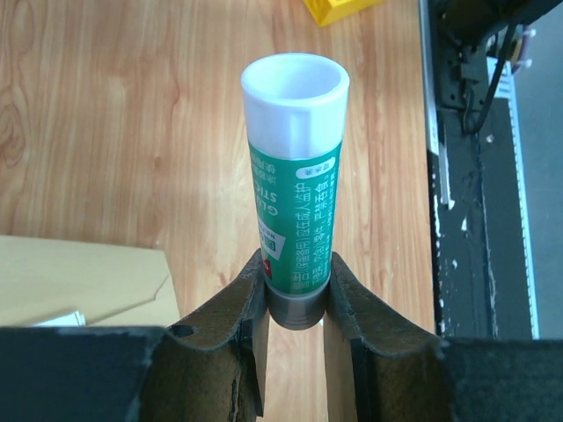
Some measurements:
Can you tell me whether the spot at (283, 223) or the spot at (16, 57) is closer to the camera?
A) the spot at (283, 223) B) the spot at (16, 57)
A

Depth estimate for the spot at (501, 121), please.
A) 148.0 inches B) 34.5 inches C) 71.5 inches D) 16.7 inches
D

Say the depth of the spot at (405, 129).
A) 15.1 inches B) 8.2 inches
A

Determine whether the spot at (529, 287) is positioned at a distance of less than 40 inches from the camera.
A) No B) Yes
B

